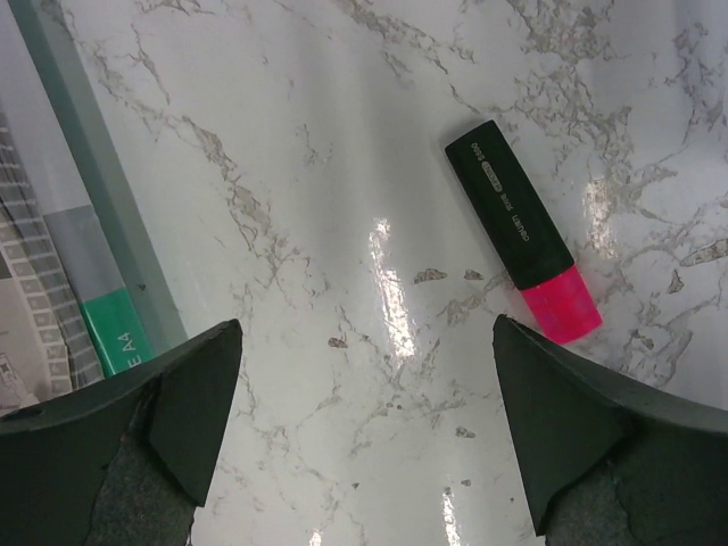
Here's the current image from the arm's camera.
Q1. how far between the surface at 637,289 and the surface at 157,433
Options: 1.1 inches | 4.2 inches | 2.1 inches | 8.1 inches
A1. 8.1 inches

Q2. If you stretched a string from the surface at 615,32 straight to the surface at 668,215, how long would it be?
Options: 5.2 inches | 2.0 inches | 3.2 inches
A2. 3.2 inches

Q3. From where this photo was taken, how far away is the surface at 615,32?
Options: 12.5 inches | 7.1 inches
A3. 7.1 inches

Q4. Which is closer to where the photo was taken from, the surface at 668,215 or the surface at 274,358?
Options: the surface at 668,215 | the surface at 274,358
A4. the surface at 668,215

